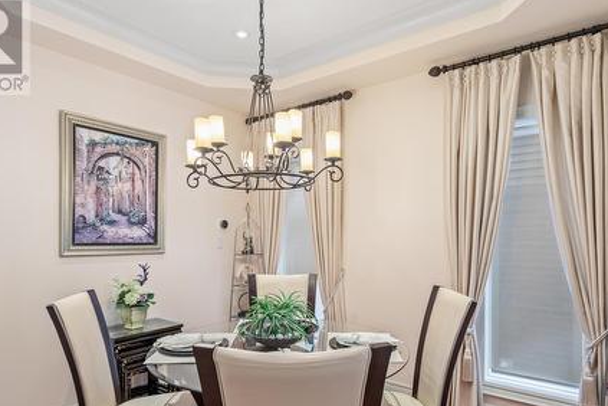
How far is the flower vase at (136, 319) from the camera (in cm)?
289.6
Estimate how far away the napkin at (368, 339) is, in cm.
214.6
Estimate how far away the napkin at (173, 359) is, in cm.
182.8
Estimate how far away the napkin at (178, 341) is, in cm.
208.7
